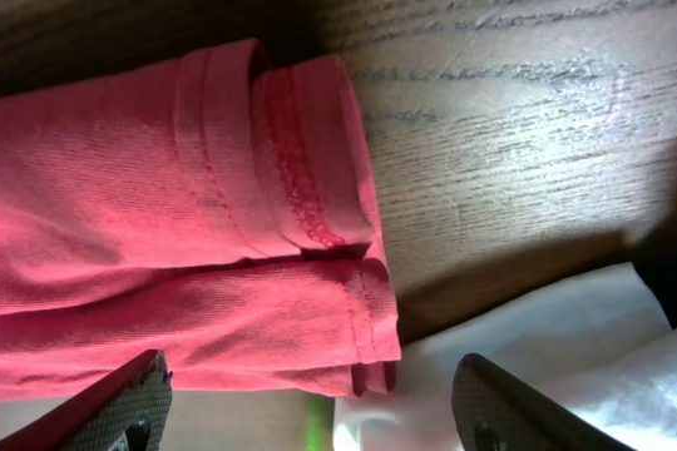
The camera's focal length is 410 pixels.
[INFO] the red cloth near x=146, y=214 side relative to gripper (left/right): Left.
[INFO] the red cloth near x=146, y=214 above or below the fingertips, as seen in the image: Above.
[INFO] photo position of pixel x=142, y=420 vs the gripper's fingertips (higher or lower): Lower.
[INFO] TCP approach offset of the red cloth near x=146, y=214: 1.0 cm.
